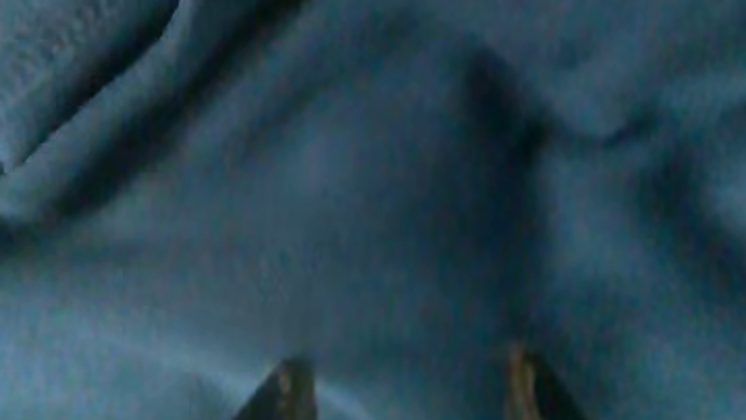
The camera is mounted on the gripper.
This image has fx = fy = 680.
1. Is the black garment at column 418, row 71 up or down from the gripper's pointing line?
up
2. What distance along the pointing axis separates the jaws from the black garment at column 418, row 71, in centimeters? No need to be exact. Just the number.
8
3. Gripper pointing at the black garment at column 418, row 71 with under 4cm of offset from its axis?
yes
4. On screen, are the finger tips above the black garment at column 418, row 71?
no
